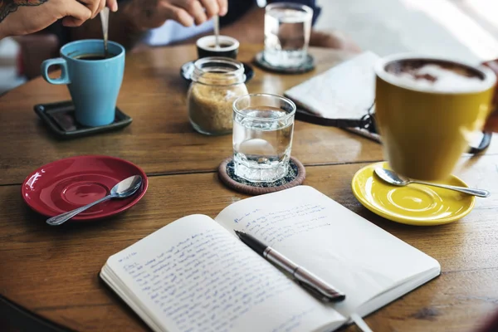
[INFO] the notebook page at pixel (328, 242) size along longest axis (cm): 22.5
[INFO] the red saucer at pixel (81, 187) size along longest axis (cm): 14.7
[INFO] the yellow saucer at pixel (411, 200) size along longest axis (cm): 14.0
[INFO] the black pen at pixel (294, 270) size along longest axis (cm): 12.4
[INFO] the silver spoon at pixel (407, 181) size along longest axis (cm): 13.9
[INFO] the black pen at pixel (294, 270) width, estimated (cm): 1.1
